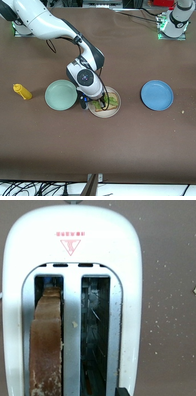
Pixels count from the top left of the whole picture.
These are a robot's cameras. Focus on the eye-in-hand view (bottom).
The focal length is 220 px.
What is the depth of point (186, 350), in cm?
37.0
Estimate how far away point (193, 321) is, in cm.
36.2
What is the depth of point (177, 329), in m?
0.364
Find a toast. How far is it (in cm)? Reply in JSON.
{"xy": [46, 365], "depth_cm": 12.8}
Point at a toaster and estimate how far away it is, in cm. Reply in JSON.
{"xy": [72, 246], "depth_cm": 18.5}
